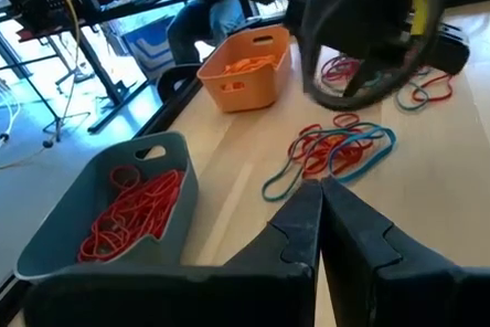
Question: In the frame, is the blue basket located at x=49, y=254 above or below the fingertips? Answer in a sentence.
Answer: In the frame, the blue basket located at x=49, y=254 is below the fingertips.

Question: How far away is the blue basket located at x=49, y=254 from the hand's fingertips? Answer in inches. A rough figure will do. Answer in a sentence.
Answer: The Euclidean distance from the gripper fingertips to the blue basket located at x=49, y=254 is 10 inches.

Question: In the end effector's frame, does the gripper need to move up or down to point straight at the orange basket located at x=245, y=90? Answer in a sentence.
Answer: For pointing at the orange basket located at x=245, y=90, the required vertical shift in gripper coordinates is down.

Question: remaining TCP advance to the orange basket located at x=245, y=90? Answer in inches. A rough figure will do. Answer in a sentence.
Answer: Measured along the approach axis, the fingertips are short of the orange basket located at x=245, y=90 by 14 inches.

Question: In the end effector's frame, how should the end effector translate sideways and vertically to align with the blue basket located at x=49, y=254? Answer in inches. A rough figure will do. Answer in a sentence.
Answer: In the gripper frame, pointing the fingers straight at the blue basket located at x=49, y=254 calls for a shift of 8 inches to the left and 5 inches down.

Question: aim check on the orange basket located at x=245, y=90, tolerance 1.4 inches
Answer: No

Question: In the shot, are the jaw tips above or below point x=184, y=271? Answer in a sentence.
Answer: In the shot, the jaw tips are above point x=184, y=271.

